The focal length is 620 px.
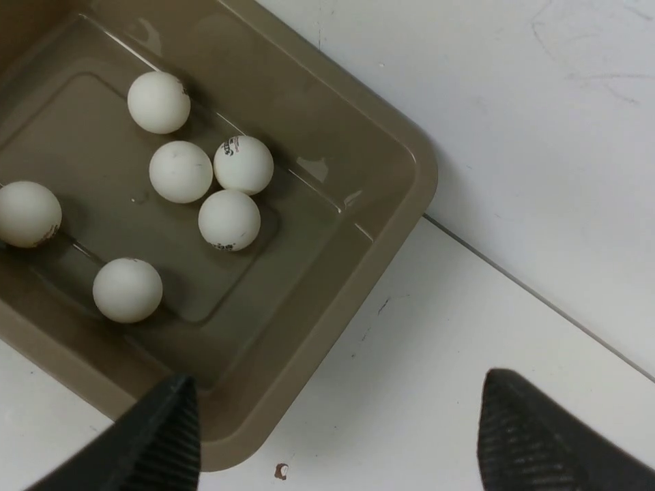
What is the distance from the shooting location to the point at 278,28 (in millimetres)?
373

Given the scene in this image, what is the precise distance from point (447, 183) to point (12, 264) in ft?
0.94

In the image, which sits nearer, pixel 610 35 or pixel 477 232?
pixel 610 35

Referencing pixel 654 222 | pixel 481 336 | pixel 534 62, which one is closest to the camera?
pixel 534 62

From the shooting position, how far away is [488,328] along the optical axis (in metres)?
0.45

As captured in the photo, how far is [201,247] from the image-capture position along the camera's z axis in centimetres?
42.3

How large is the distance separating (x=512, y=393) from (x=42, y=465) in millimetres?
348

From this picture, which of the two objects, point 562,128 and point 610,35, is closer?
point 610,35

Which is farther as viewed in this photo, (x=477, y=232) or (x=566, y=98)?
(x=477, y=232)

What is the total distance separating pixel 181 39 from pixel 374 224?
181 mm

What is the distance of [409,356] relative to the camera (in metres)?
0.43

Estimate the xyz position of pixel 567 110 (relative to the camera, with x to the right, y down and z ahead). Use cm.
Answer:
(11.8, -6.6, 30.9)

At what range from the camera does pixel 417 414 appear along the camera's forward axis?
42.2cm

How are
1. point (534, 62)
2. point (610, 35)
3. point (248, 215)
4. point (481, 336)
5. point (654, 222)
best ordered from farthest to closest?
1. point (481, 336)
2. point (248, 215)
3. point (654, 222)
4. point (534, 62)
5. point (610, 35)

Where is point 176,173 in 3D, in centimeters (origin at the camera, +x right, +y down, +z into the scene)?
(-9.7, -4.6, 39.7)

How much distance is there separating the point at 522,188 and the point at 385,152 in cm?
8.6

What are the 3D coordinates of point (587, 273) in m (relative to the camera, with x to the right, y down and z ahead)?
(0.171, 0.018, 0.409)

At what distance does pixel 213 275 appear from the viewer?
0.42 meters

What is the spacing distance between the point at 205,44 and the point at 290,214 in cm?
12.7

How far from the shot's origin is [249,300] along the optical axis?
0.42 metres

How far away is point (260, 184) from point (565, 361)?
257 mm

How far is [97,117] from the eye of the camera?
432 mm

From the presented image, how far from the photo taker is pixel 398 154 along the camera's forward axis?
1.238ft
